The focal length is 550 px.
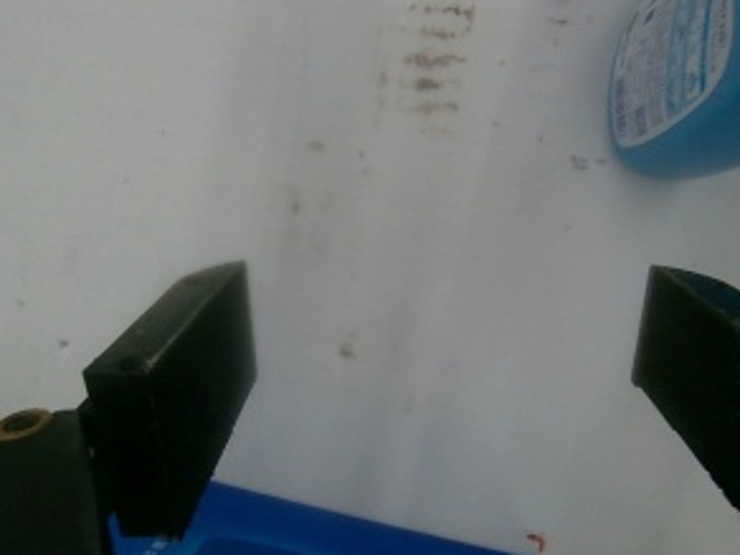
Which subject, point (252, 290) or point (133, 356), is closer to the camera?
point (133, 356)

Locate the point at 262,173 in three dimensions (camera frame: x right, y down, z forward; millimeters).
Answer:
(-53, -51, 274)

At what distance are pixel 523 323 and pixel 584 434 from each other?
62 millimetres

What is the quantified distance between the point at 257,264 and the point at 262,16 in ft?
0.39

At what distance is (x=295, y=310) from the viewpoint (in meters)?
0.28

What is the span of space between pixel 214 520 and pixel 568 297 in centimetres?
19.8

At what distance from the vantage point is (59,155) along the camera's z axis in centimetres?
29.0

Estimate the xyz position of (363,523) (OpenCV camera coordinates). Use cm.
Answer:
(-0.3, 12.6, 28.0)

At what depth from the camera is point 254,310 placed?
281 mm

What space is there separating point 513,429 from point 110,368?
23.1 centimetres

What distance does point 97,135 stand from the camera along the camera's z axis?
285 mm

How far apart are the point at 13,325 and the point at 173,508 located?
28.1 centimetres

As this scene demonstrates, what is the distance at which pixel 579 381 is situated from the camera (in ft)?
0.85

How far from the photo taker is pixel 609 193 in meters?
0.25

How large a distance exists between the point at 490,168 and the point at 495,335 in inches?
3.14

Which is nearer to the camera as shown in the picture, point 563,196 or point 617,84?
point 617,84

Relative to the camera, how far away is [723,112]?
0.15 metres

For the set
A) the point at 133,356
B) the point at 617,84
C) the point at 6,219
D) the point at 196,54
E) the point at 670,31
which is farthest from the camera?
the point at 6,219

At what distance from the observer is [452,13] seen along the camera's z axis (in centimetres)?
25.3

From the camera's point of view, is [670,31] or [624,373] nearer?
[670,31]

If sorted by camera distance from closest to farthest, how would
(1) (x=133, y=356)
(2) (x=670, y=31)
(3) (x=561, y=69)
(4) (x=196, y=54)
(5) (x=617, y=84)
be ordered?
1. (1) (x=133, y=356)
2. (2) (x=670, y=31)
3. (5) (x=617, y=84)
4. (3) (x=561, y=69)
5. (4) (x=196, y=54)

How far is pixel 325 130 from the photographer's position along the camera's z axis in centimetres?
26.7

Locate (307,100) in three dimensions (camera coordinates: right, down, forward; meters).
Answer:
(-0.030, -0.086, 0.267)
